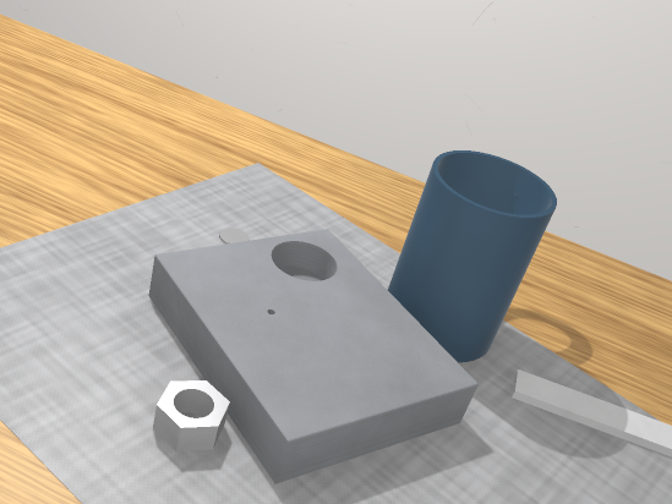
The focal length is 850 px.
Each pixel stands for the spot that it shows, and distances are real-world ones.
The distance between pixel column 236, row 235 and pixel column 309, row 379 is 17.3 cm.
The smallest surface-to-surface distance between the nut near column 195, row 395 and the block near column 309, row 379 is 0.6 cm.
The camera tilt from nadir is 58 degrees.
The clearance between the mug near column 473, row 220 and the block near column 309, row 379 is 0.8 cm.
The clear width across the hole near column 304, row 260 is 4.1 cm.
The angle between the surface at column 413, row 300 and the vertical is 0 degrees.
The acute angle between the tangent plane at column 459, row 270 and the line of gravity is 0 degrees.
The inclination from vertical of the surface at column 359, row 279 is 90 degrees.
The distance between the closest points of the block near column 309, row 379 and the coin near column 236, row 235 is 3.3 cm.
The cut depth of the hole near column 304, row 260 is 2.0 cm.
